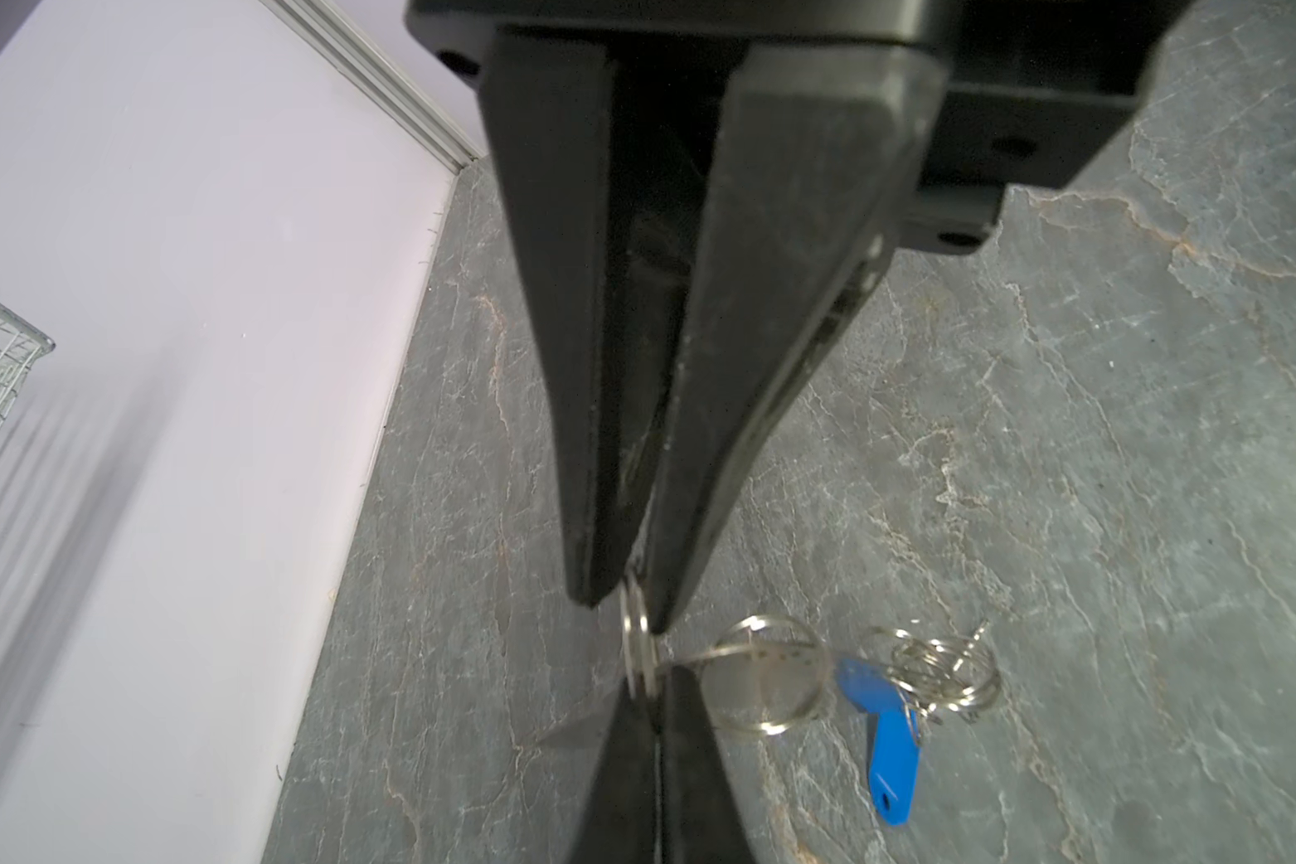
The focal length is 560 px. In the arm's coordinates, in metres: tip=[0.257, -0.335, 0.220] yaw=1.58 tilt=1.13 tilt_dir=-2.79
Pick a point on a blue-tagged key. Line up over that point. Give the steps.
Blue-tagged key: pixel (872, 692)
Spot straight below the gripper: (918, 738)
Offset right in the image ≈ -0.015 m
Offset up in the image ≈ 0.017 m
Image right, in the arm's axes = (cos(yaw), sin(yaw)) = (cos(1.58), sin(1.58)) = (-0.009, 1.000)
Image up, in the arm's axes = (-sin(yaw), cos(yaw)) = (-1.000, -0.009)
Move = offset right · image right + offset up · image up = -0.015 · (-0.009, 1.000) + 0.017 · (-1.000, -0.009) = (-0.017, -0.015) m
Goal = tip + move = (0.257, -0.335) + (-0.017, -0.015) = (0.240, -0.350) m
Distance to move = √((-0.017)² + (-0.015)²) = 0.023 m
Already lined up (within 0.02 m)? 0.023 ≥ 0.02, so no
